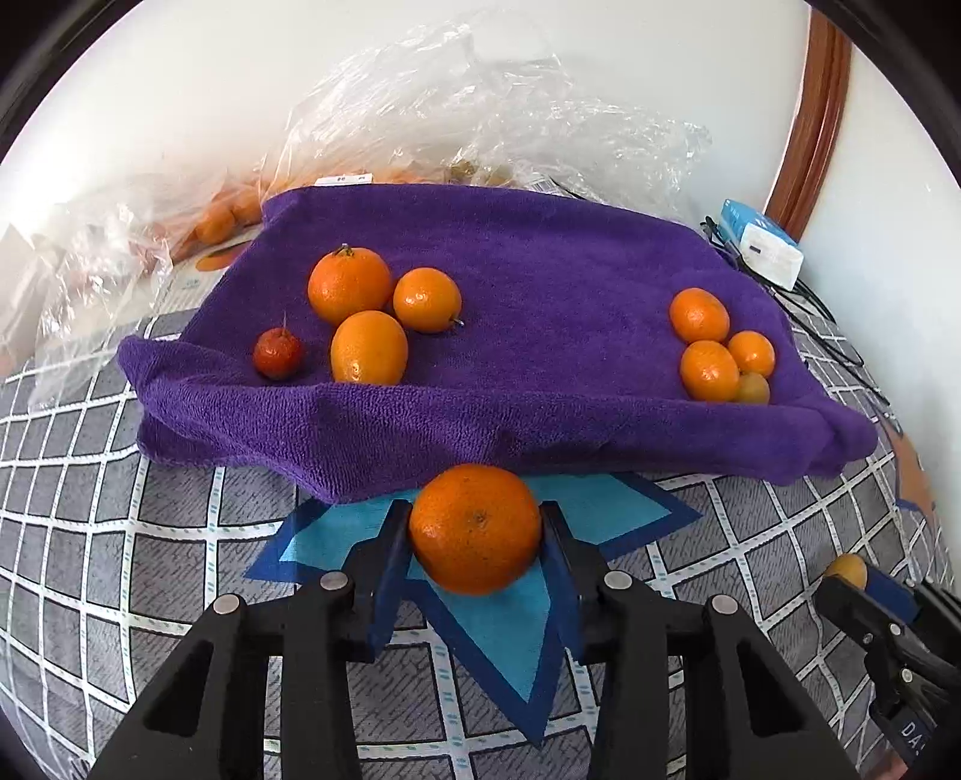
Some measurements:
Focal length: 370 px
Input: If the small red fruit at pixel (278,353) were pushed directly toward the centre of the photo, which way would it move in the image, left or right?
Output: Right.
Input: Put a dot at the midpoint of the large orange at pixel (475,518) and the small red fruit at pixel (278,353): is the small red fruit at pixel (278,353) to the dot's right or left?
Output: Left.
